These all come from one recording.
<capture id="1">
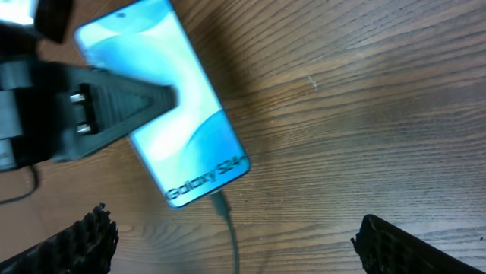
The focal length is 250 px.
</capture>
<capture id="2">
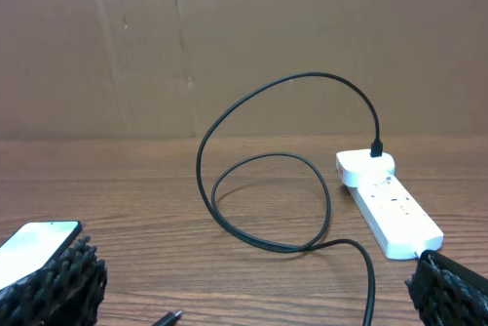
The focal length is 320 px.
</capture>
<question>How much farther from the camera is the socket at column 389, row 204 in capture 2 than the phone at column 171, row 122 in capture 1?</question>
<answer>7.1 in</answer>
